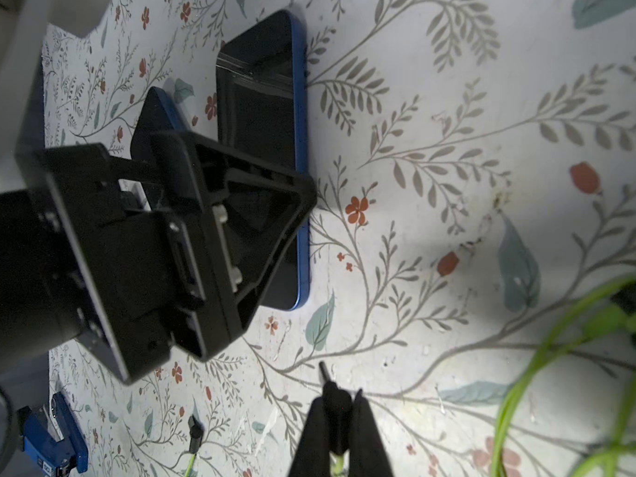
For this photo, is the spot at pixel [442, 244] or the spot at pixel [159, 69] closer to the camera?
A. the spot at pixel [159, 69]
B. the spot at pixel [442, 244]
B
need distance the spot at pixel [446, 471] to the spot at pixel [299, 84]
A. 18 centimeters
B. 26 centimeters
A
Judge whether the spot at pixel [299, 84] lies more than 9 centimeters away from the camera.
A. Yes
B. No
A
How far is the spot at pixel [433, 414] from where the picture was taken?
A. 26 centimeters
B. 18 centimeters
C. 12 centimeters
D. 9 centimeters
C
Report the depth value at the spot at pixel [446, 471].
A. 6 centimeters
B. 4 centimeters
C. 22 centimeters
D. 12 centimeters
D
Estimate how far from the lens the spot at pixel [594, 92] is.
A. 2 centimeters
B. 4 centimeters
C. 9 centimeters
C
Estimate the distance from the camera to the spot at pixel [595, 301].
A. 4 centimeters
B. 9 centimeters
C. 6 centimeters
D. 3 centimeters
B
